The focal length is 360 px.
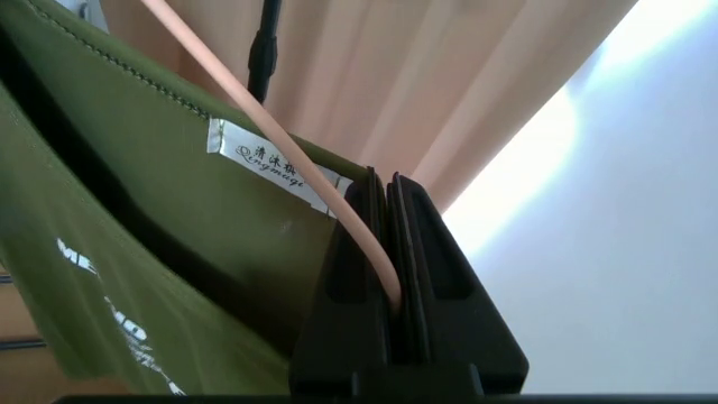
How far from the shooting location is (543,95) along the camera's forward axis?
644 millimetres
